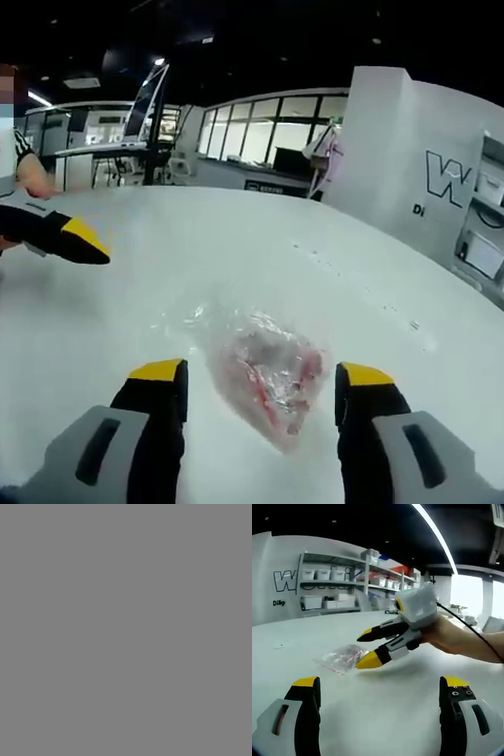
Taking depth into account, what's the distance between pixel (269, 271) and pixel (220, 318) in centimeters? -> roughly 11.8 cm
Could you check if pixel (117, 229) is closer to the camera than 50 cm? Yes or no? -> yes
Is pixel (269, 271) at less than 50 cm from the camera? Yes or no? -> yes
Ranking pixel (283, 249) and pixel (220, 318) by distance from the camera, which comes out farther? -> pixel (283, 249)
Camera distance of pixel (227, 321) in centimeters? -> roughly 18.7 cm
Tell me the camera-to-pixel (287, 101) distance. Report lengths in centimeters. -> roughly 343.9 cm
